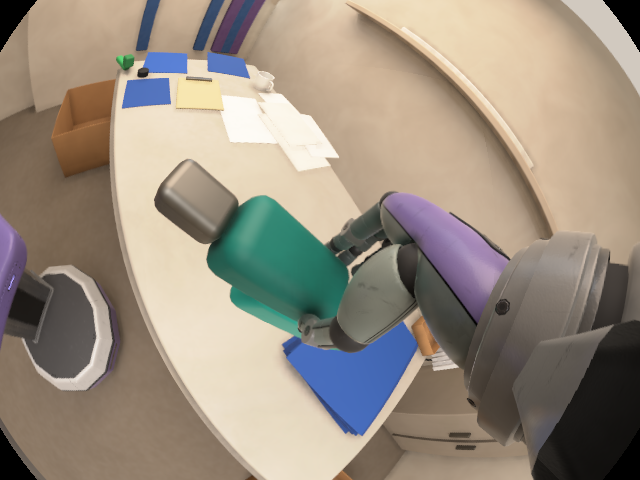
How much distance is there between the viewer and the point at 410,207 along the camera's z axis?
9.5 centimetres

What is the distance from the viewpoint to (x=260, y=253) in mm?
122

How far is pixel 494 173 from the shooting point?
88.1cm

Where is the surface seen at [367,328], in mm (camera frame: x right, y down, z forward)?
(20, 37, 87)

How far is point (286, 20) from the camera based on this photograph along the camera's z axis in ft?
4.476

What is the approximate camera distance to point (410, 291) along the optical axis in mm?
77

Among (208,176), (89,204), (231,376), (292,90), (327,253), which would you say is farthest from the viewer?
(292,90)

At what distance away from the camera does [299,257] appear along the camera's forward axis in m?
0.143

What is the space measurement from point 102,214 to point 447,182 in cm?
208.1

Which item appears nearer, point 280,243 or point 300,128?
point 280,243

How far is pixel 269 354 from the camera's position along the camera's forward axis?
1.685 ft

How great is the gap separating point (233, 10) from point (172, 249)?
92.08 inches

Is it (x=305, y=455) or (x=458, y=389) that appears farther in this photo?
(x=458, y=389)

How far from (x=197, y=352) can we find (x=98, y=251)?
1094mm

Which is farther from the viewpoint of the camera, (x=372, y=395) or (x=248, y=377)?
(x=372, y=395)

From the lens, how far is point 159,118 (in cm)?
60.8

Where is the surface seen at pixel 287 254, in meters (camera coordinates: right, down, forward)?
(-0.020, 0.009, 0.136)

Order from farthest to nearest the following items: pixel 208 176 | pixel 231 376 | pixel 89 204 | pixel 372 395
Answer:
pixel 89 204 → pixel 372 395 → pixel 231 376 → pixel 208 176

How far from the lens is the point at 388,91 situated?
3.686ft

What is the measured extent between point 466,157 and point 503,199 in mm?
302

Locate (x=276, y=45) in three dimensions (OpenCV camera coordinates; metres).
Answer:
(-0.419, -1.875, 1.552)

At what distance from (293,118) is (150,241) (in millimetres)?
913

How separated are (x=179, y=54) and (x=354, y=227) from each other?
5.113 feet
